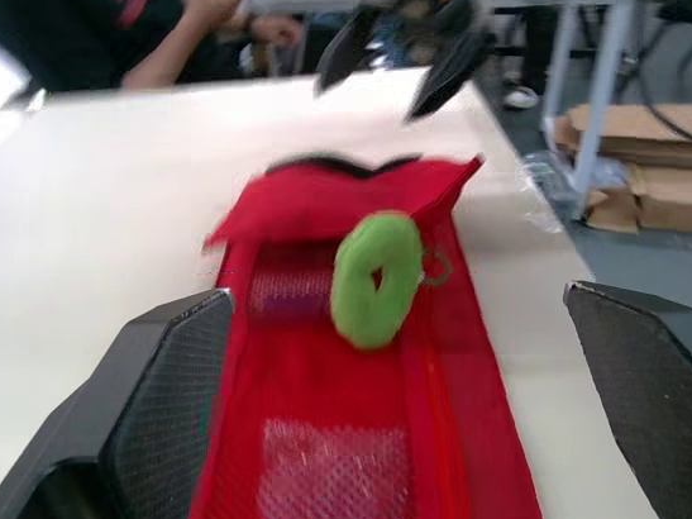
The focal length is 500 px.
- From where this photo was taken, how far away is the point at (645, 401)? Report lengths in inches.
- ~2.9 in
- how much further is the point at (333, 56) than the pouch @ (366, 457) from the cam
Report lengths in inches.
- ~4.3 in
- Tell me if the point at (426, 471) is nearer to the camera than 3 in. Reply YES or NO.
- NO
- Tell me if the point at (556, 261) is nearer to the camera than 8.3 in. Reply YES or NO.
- NO
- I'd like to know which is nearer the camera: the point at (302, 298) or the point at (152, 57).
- the point at (302, 298)
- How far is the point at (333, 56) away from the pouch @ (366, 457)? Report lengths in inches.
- ~10.0 in
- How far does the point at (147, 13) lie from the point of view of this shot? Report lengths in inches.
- ~35.9 in
